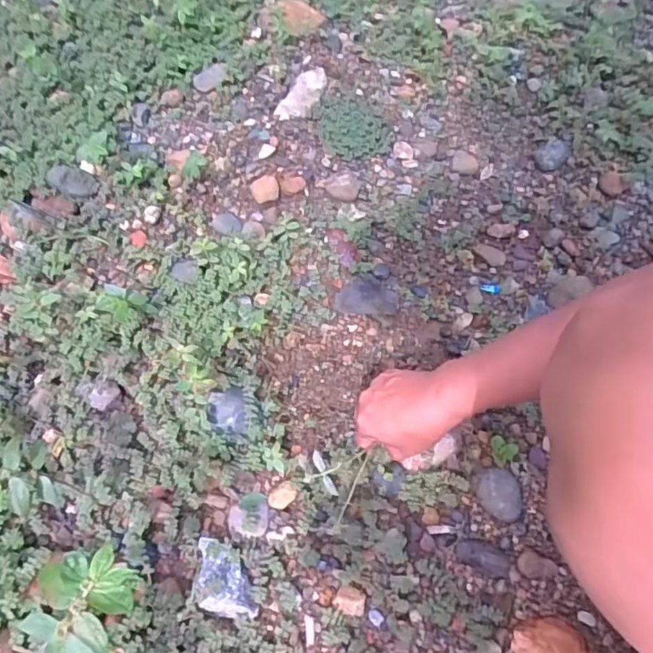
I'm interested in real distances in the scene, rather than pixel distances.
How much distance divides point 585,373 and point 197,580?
399 millimetres

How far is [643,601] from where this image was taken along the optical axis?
20.4 centimetres

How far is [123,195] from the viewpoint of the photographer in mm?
755

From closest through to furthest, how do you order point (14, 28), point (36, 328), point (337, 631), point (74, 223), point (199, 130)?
1. point (337, 631)
2. point (36, 328)
3. point (74, 223)
4. point (199, 130)
5. point (14, 28)

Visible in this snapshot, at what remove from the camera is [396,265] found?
2.293ft

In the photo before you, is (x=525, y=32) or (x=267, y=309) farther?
(x=525, y=32)

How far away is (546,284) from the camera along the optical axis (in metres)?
0.690

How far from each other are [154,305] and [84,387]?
0.121 meters

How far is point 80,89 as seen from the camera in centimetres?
85.3

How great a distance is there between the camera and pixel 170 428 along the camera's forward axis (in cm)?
55.3

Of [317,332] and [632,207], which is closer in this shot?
[317,332]

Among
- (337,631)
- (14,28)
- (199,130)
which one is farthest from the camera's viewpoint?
(14,28)

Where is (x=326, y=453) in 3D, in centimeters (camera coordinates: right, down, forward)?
(0.0, 13.0, 55.4)

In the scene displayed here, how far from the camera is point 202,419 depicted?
53.7cm

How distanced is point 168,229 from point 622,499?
63.8 cm

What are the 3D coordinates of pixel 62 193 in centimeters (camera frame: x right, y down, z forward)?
(-36.3, -18.3, 74.7)

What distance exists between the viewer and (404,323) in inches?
25.83

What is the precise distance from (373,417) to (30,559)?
1.062 ft

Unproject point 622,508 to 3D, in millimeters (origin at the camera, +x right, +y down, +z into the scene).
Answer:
(109, 67, 199)

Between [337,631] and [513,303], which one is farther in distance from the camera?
[513,303]

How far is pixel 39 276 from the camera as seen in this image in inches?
26.55

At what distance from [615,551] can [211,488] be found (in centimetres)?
40.7

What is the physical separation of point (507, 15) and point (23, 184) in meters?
0.903
